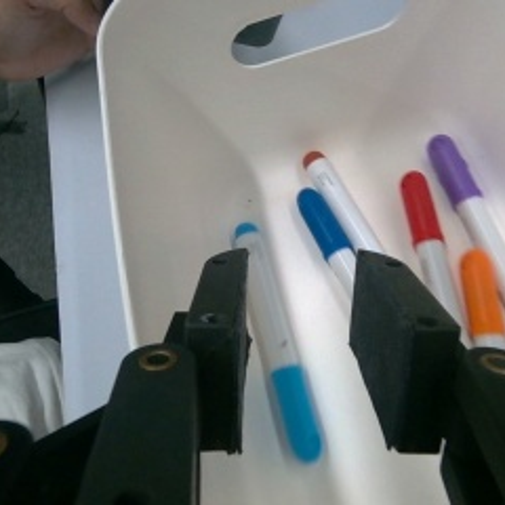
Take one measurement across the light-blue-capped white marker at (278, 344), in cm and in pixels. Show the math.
Physical size ≈ 13.1 cm
Edge pixels: (250, 223), (306, 461)
Size in pixels = √((306 − 250)² + (461 − 223)²) = 244 px
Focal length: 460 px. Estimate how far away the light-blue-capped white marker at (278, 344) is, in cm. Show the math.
Distance = focal length × physical size ÷ size in pixels = 460 × 13.1 ÷ 244 = 24.7 cm
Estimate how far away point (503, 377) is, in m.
0.065
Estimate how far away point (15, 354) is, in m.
0.376
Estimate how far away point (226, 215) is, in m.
0.265
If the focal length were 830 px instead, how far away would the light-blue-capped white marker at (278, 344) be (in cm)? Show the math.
Distance = focal length × physical size ÷ size in pixels = 830 × 13.1 ÷ 244 = 44.6 cm
